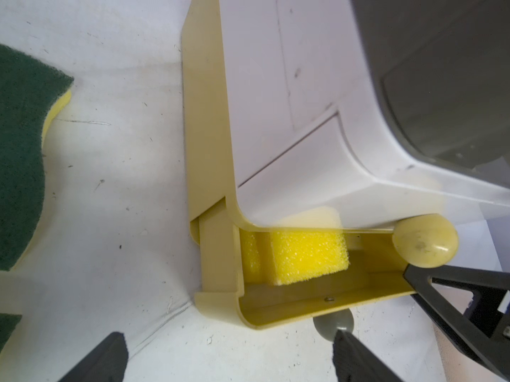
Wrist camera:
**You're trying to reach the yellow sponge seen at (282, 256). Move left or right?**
right

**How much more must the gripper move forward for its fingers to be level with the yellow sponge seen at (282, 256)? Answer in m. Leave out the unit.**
0.057

